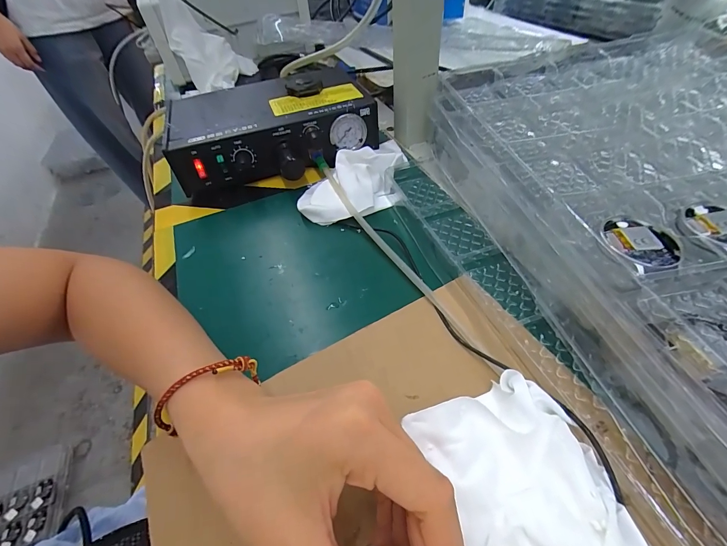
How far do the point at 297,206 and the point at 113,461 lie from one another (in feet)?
3.363

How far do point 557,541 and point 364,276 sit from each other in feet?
0.674

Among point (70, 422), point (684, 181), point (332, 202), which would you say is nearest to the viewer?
point (684, 181)

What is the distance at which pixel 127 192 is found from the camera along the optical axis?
1834 mm

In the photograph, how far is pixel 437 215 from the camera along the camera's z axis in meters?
0.336

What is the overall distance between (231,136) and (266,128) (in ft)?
0.124

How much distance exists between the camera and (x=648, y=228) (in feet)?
0.691

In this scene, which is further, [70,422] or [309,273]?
[70,422]

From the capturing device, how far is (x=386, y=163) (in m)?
0.373

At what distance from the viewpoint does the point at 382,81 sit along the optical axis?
560 millimetres

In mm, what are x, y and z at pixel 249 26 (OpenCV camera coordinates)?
(-206, -446, 608)

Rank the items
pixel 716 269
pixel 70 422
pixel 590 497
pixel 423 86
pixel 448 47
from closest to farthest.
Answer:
pixel 590 497, pixel 716 269, pixel 423 86, pixel 448 47, pixel 70 422

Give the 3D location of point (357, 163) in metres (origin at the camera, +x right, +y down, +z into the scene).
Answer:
(-0.006, -0.117, 0.361)

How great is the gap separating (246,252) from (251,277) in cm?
3.4

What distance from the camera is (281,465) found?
0.431 ft

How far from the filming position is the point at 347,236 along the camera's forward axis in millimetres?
334

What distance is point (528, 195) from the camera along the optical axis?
24.5 centimetres

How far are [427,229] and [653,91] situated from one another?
265mm

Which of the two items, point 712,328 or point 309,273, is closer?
point 712,328

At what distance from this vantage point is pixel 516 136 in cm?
29.3

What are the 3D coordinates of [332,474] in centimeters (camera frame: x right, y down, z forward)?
(-1.2, 7.6, 12.6)

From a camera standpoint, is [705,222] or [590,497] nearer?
[590,497]

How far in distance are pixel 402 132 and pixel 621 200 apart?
271 millimetres
